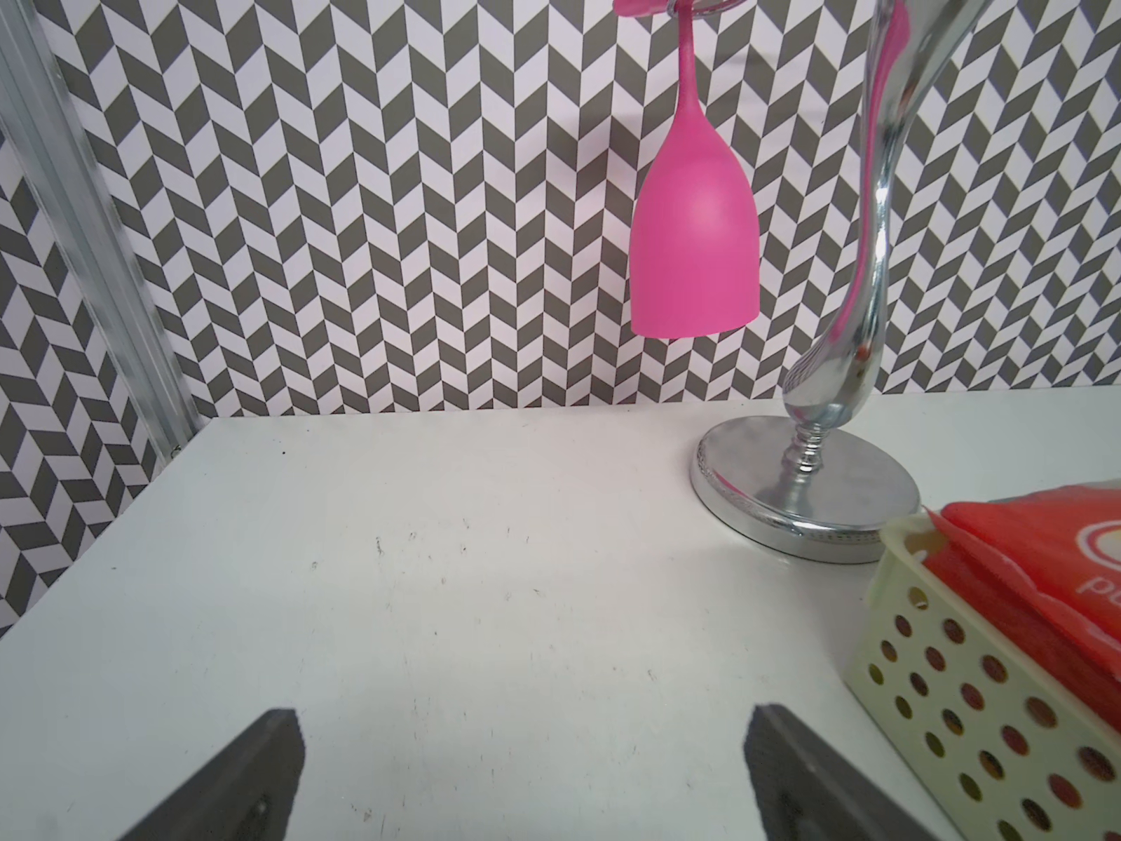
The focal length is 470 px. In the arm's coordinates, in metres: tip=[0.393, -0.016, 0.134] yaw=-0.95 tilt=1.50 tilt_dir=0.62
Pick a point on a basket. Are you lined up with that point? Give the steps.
Basket: pixel (1024, 767)
Spot straight below the gripper: below the image
Offset right in the image: about 0.173 m
Offset up in the image: about 0.027 m
Image right, in the arm's axes = (cos(yaw), sin(yaw)) = (cos(-0.95), sin(-0.95)) = (0.582, -0.813)
Image up, in the arm's axes = (-sin(yaw), cos(yaw)) = (0.813, 0.582)
Move = offset right * image right + offset up * image up = 0.173 * (0.582, -0.813) + 0.027 * (0.813, 0.582) = (0.123, -0.125) m
New position = tip + move = (0.393, -0.016) + (0.123, -0.125) = (0.516, -0.141) m
Length of the move = sqrt(0.123^2 + (-0.125)^2) = 0.175 m
Lined up (within 0.02 m)? 0.175 >= 0.02, so no
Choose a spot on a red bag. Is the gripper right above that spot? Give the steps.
Red bag: pixel (1038, 559)
Spot straight below the gripper: below the image
Offset right in the image: about 0.181 m
Offset up in the image: about 0.062 m
Image right, in the arm's axes = (cos(yaw), sin(yaw)) = (cos(-0.95), sin(-0.95)) = (0.582, -0.813)
Image up, in the arm's axes = (-sin(yaw), cos(yaw)) = (0.813, 0.582)
Move = offset right * image right + offset up * image up = 0.181 * (0.582, -0.813) + 0.062 * (0.813, 0.582) = (0.156, -0.111) m
New position = tip + move = (0.393, -0.016) + (0.156, -0.111) = (0.549, -0.127) m
Length of the move = sqrt(0.156^2 + (-0.111)^2) = 0.191 m
Lined up (within 0.02 m)? 0.191 >= 0.02, so no
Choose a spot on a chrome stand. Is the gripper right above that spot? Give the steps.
Chrome stand: pixel (791, 480)
Spot straight below the gripper: below the image
Offset right in the image: about 0.200 m
Offset up in the image: about 0.217 m
Image right, in the arm's axes = (cos(yaw), sin(yaw)) = (cos(-0.95), sin(-0.95)) = (0.582, -0.813)
Image up, in the arm's axes = (-sin(yaw), cos(yaw)) = (0.813, 0.582)
Move = offset right * image right + offset up * image up = 0.200 * (0.582, -0.813) + 0.217 * (0.813, 0.582) = (0.293, -0.036) m
New position = tip + move = (0.393, -0.016) + (0.293, -0.036) = (0.686, -0.052) m
Length of the move = sqrt(0.293^2 + (-0.036)^2) = 0.295 m
Lined up (within 0.02 m)? 0.295 >= 0.02, so no
